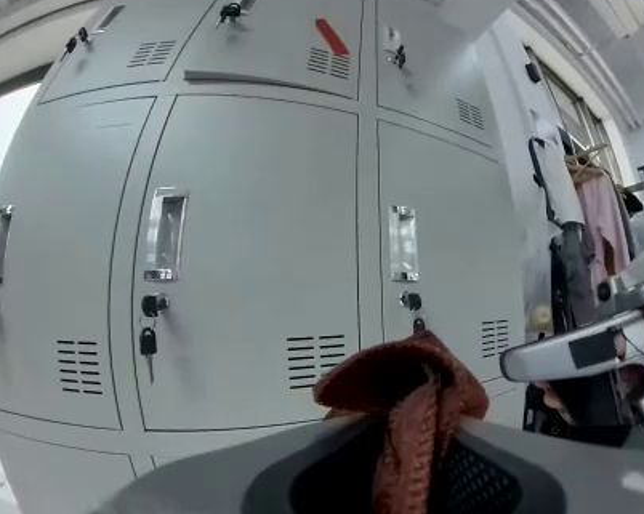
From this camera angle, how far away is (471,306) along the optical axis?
0.314 meters

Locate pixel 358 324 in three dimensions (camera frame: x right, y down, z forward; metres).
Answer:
(0.042, 0.082, 0.284)

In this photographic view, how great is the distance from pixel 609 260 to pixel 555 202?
333 millimetres

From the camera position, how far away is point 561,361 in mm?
87

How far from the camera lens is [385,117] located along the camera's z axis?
0.357m

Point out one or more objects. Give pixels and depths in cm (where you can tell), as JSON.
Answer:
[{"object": "cloth", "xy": [409, 463]}, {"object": "locker doors", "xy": [249, 273], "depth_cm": 27.8}]

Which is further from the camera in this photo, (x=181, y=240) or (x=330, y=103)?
(x=330, y=103)

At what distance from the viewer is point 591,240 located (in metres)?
0.595

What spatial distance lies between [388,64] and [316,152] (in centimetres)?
26.1

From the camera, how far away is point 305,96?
34.0 cm

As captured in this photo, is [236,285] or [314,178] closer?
[236,285]

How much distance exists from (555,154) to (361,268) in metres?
1.116

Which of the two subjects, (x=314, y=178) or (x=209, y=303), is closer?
(x=209, y=303)

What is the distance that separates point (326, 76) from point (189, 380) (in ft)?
1.487

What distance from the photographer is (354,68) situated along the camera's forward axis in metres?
0.370

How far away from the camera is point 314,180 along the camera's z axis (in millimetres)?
314

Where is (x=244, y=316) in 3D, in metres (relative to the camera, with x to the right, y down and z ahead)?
(-0.087, 0.063, 0.267)

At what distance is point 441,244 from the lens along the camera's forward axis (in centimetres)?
32.7
